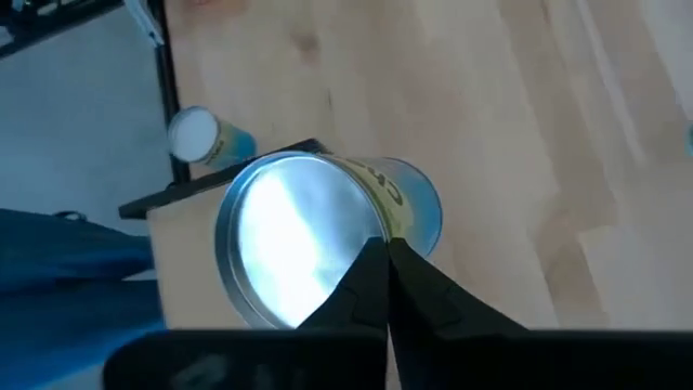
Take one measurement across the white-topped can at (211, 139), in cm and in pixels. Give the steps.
Physical size ≈ 5.7 cm
Endpoints: (199, 162), (223, 120)
Apparent size = √((223 - 199)² + (162 - 120)²) = 48 px
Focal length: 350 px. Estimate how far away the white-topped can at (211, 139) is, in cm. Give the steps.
Distance from the camera = focal length × physical size / apparent size = 350 × 5.7 / 48 = 41.6 cm
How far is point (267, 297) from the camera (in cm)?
13.1
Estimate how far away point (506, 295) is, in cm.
40.8
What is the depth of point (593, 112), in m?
0.41
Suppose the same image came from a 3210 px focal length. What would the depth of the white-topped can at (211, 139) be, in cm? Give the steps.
Distance from the camera = focal length × physical size / apparent size = 3210 × 5.7 / 48 = 381.2 cm
